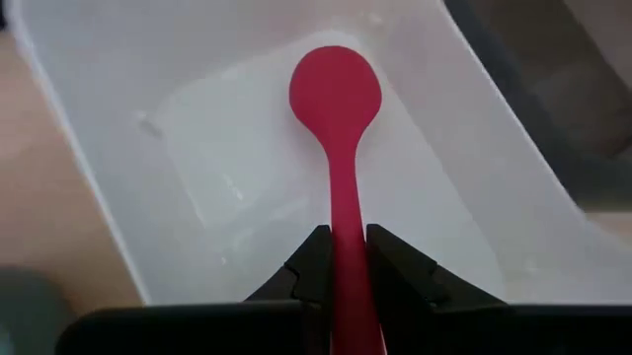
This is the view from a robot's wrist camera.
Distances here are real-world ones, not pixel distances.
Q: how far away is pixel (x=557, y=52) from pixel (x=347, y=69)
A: 158 mm.
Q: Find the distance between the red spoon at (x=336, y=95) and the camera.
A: 137 mm.
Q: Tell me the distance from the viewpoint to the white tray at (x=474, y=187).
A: 178 mm.
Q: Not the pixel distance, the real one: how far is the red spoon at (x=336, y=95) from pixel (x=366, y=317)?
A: 90 mm.
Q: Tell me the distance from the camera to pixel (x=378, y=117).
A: 175 mm.
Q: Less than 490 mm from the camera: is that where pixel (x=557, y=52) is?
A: Yes.
